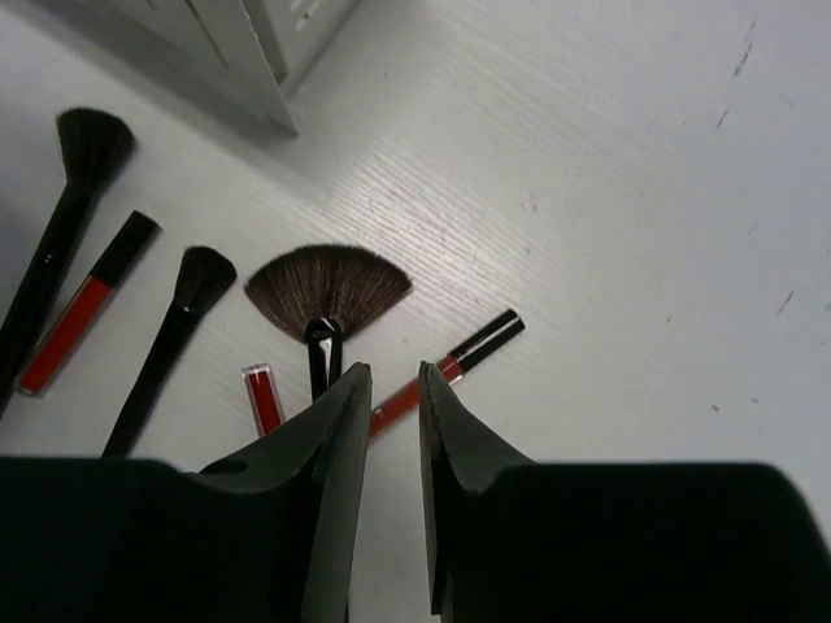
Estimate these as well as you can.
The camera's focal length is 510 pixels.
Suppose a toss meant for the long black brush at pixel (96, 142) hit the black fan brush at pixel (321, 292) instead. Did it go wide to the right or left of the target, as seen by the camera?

right

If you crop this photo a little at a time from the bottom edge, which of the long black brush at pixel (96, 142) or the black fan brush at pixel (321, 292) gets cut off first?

the black fan brush

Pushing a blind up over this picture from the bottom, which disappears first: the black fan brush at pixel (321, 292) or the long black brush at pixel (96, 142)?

the black fan brush

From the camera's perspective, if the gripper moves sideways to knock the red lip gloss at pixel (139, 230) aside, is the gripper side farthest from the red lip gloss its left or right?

right

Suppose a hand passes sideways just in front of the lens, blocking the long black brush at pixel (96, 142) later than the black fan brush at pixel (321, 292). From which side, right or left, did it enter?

right

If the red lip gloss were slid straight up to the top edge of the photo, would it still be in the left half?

yes

